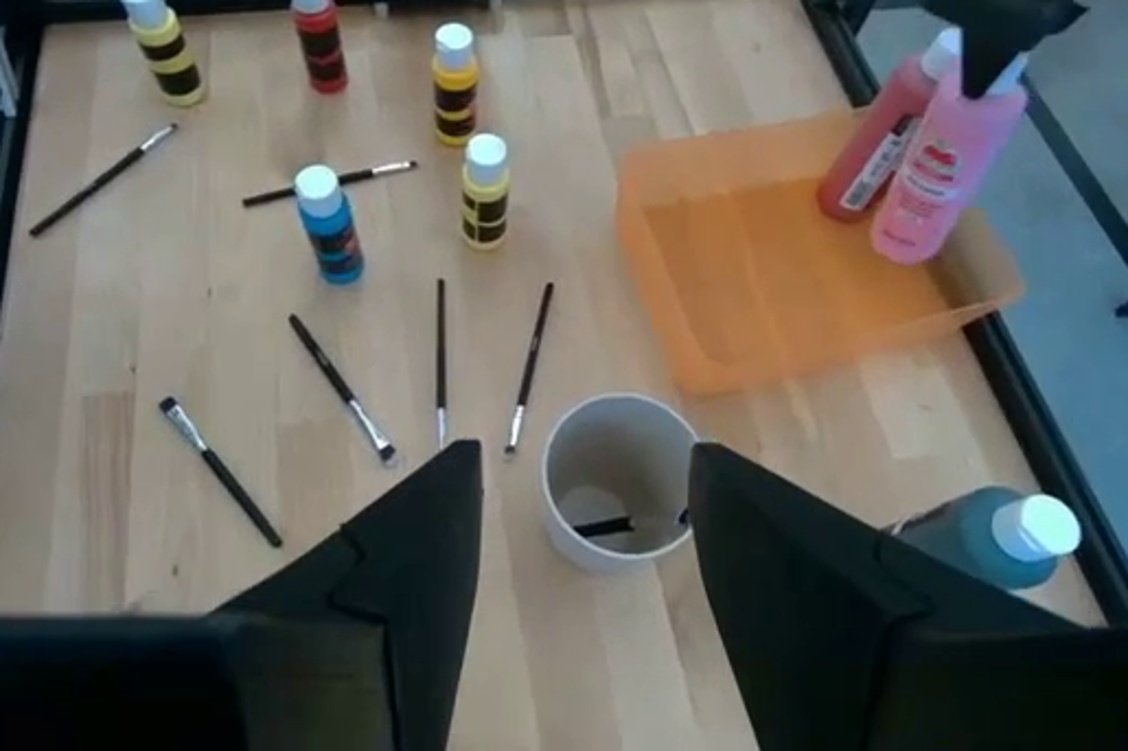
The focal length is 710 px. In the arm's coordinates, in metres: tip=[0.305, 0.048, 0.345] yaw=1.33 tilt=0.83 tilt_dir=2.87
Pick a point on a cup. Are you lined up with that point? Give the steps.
Cup: pixel (614, 467)
Spot straight below the gripper: (518, 650)
Gap right in the image ≈ 0.057 m
Gap up in the image ≈ 0.104 m
Image right, in the arm's axes = (cos(yaw), sin(yaw)) = (cos(1.33), sin(1.33)) = (0.238, 0.971)
Image up, in the arm's axes = (-sin(yaw), cos(yaw)) = (-0.971, 0.238)
Move = gap right × image right + gap up × image up = 0.057 × (0.238, 0.971) + 0.104 × (-0.971, 0.238) = (-0.087, 0.080) m
Goal = tip + move = (0.305, 0.048) + (-0.087, 0.080) = (0.218, 0.128) m
Distance to move = √((-0.087)² + 0.080²) = 0.118 m
Lined up (within 0.02 m)? 0.118 ≥ 0.02, so no
